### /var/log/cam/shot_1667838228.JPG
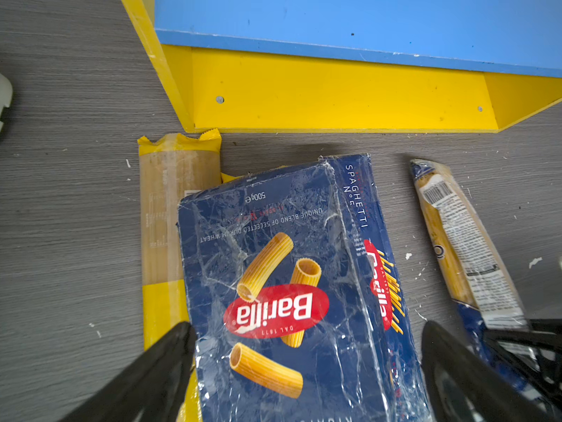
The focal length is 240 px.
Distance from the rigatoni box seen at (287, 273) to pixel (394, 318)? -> 5.1 inches
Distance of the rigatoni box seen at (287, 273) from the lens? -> 7.5 inches
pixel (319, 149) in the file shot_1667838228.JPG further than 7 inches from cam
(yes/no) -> yes
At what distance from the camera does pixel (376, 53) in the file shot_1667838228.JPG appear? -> 7.6 inches
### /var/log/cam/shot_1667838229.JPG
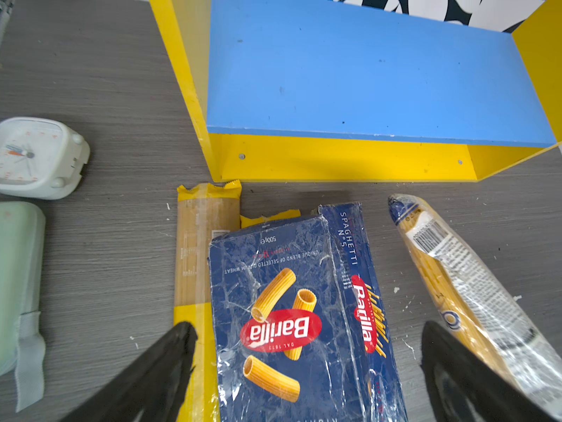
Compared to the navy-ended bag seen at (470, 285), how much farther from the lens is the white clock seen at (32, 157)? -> 4.1 inches
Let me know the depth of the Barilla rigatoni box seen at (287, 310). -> 9.7 inches
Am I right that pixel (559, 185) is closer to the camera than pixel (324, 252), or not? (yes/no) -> no
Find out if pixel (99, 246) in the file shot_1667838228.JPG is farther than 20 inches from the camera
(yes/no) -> no
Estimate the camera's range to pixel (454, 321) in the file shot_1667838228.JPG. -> 12.1 inches
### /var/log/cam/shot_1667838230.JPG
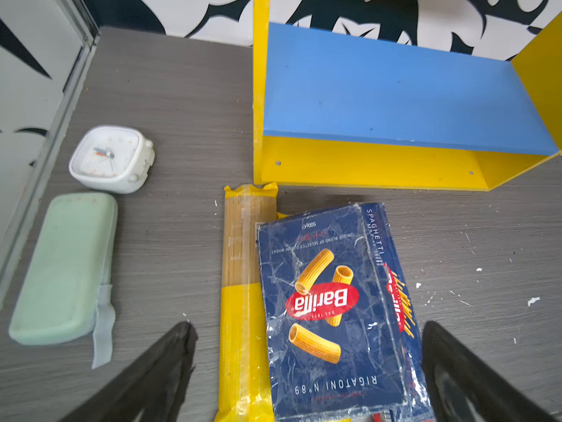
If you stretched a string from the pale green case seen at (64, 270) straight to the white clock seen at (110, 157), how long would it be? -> 6.1 inches
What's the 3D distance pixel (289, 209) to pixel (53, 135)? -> 17.8 inches
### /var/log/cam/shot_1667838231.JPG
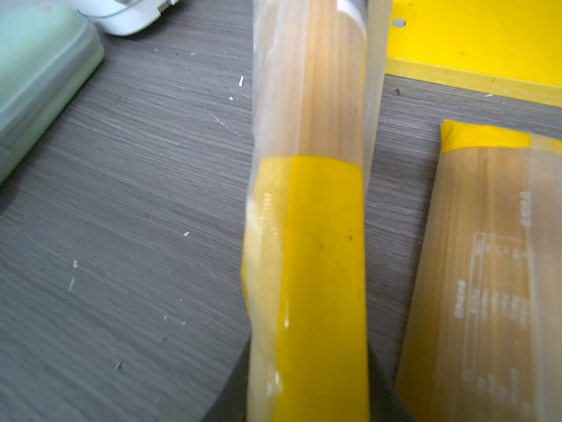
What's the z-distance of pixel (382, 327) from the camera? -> 4.0 inches
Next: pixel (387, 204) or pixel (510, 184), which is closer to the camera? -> pixel (510, 184)
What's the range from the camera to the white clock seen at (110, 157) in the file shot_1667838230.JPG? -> 14.9 inches
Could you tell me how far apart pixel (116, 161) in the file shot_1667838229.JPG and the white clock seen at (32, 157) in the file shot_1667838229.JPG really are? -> 3.2 inches
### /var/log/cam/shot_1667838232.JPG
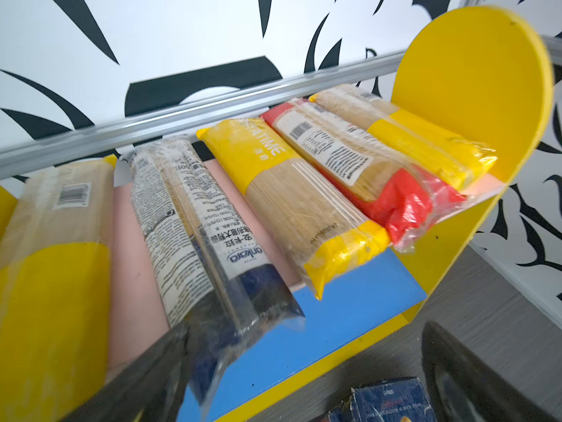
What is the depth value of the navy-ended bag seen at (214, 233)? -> 7.8 inches
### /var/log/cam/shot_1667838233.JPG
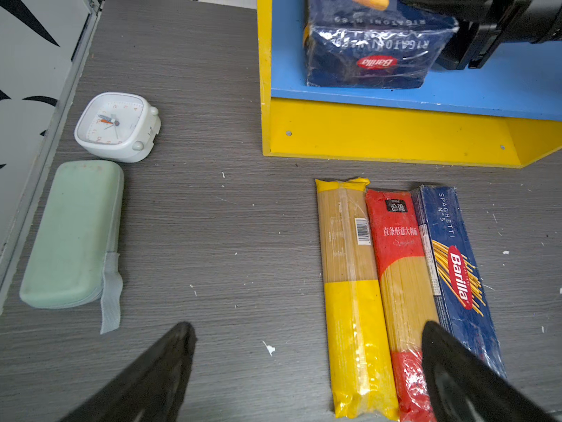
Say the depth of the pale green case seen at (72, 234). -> 12.2 inches
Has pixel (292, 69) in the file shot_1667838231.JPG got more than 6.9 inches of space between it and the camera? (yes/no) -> no
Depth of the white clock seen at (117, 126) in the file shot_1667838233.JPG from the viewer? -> 14.2 inches
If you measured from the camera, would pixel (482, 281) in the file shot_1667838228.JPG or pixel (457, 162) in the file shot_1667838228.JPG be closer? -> pixel (482, 281) in the file shot_1667838228.JPG
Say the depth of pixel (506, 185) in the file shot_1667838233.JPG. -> 16.1 inches
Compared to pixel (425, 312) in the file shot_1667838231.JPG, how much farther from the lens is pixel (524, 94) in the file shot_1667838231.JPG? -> 1.2 inches
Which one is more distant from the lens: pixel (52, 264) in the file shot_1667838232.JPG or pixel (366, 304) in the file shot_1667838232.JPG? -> pixel (366, 304) in the file shot_1667838232.JPG
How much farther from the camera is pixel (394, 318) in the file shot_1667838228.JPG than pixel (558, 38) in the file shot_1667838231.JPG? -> 4.5 inches
